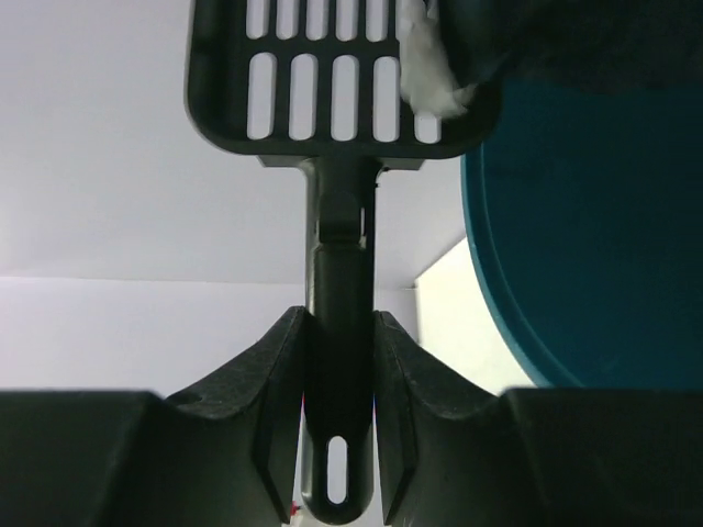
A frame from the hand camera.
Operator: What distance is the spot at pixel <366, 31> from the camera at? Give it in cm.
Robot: around 15.2 cm
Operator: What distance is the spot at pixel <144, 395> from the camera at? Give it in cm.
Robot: around 3.6 cm
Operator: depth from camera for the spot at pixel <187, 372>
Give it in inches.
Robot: around 36.7 in
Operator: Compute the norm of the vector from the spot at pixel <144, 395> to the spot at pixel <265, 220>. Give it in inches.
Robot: around 28.4 in
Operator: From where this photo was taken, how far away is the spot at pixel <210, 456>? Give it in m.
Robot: around 0.051 m
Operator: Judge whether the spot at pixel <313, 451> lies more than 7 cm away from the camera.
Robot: yes
